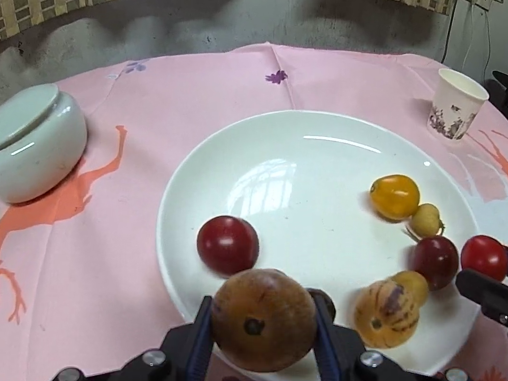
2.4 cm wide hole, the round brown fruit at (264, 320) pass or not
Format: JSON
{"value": false}
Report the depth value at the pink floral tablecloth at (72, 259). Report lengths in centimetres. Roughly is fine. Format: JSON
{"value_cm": 20}
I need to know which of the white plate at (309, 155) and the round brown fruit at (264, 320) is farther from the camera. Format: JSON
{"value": "white plate"}
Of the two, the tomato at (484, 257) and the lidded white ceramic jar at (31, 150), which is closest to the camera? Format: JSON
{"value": "tomato"}
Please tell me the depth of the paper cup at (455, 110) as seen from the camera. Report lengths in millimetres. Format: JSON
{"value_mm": 274}
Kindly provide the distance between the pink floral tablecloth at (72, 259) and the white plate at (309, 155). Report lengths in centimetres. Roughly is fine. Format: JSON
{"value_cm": 23}
